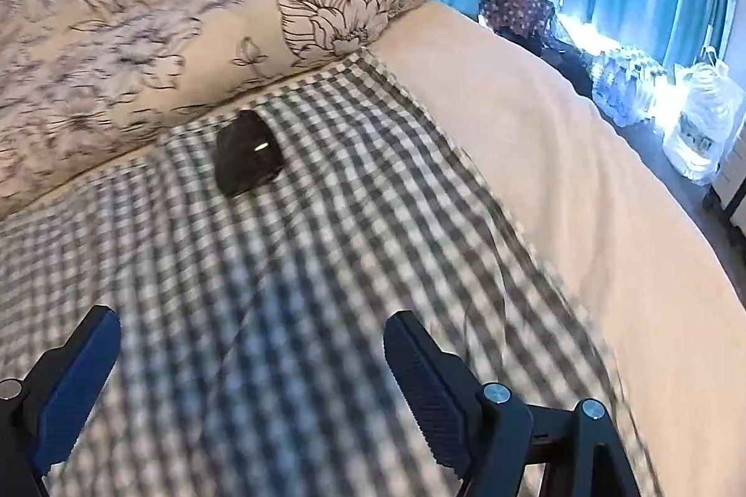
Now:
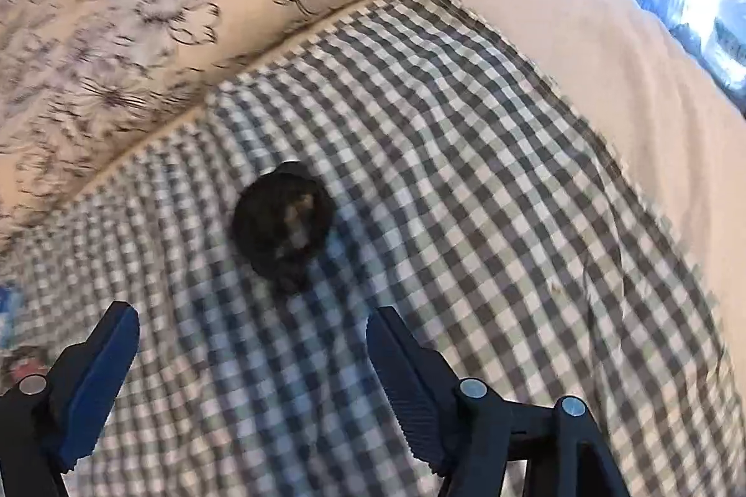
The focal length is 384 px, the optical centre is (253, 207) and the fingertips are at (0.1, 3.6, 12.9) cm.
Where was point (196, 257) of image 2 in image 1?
[123, 269]
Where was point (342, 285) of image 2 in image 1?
[241, 305]
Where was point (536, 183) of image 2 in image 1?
[428, 238]
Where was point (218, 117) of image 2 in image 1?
[166, 155]
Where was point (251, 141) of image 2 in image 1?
[189, 177]
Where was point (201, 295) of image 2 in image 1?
[121, 301]
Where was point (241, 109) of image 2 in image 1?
[187, 151]
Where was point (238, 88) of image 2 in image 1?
[188, 133]
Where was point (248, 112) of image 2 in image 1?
[192, 154]
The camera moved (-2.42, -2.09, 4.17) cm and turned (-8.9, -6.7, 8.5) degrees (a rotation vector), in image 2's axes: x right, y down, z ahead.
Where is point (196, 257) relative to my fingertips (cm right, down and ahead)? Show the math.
In image 1: (123, 269)
Lens distortion: too large to triangulate
Depth ≈ 27.2 cm
Right of the camera = (x - centre x) * depth / focal length = (196 - 253) * 27.2 / 384 = -4.0 cm
Down from the camera = (y - centre y) * depth / focal length = (257 - 207) * 27.2 / 384 = 3.5 cm
From the fingertips = (right, down, depth) - fingertips = (-4.0, 3.5, 27.2) - (0.1, 3.6, 12.9) = (-4.1, -0.1, 14.3) cm
Between the fingers? no
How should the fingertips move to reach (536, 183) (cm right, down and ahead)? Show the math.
In image 1: (428, 238)
Lens distortion: too large to triangulate
Depth ≈ 18.5 cm
Right of the camera ≈ 17.0 cm
Down from the camera ≈ -1.4 cm
From the fingertips = (right, down, depth) - fingertips = (17.0, -1.4, 18.5) - (0.1, 3.6, 12.9) = (16.9, -5.0, 5.6) cm
Between the fingers? no
